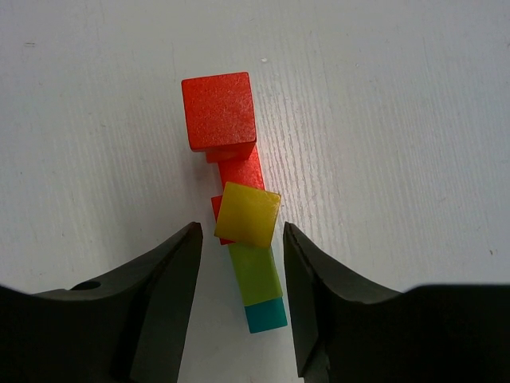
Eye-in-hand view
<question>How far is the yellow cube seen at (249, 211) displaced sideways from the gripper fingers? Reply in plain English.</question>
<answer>Roughly 0.4 cm right for the yellow cube seen at (249, 211).</answer>
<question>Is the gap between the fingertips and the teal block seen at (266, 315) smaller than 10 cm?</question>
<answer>yes</answer>
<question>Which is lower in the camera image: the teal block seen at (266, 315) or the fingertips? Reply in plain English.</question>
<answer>The teal block seen at (266, 315) is lower in the camera image.</answer>
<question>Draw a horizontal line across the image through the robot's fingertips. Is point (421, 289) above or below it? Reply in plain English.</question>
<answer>Point (421, 289) appears below the robot's fingertips in the image.</answer>
